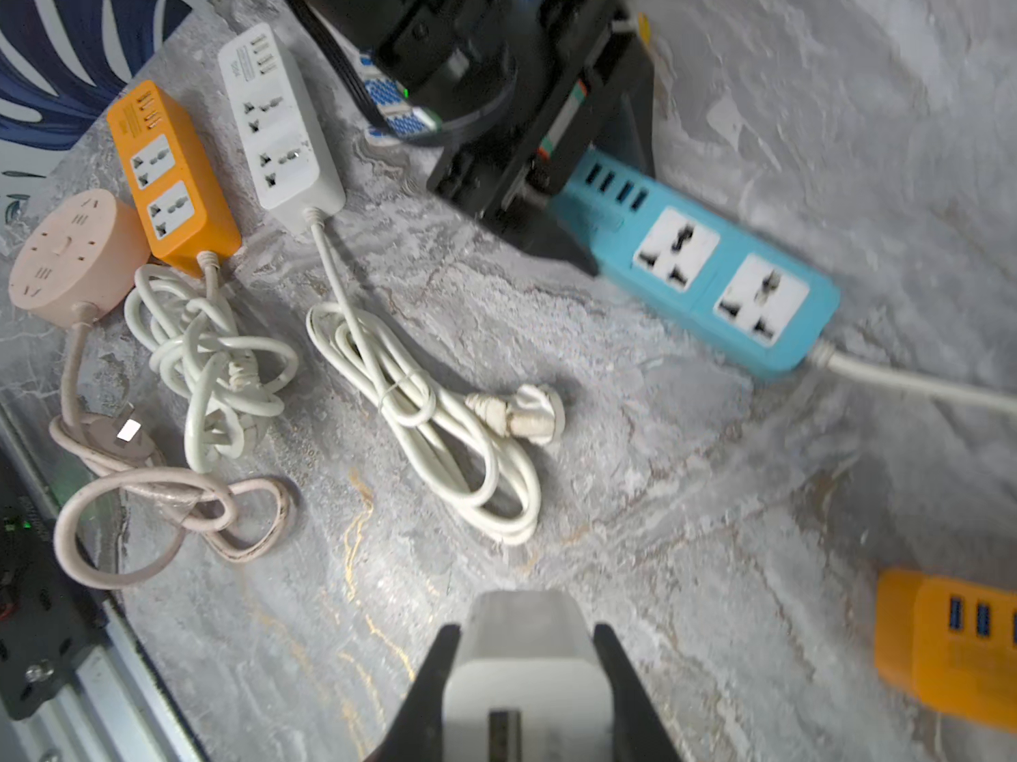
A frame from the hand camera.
If the goal is to get the plug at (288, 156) farther from the photo's vertical midline, should I tap its right or left side? right
Which half of the photo, left or right, would you crop off to keep the socket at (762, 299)? left
If someone named the wrong side of the plug for the blue power strip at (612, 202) from the camera's view, which side would a correction say: right or left? right
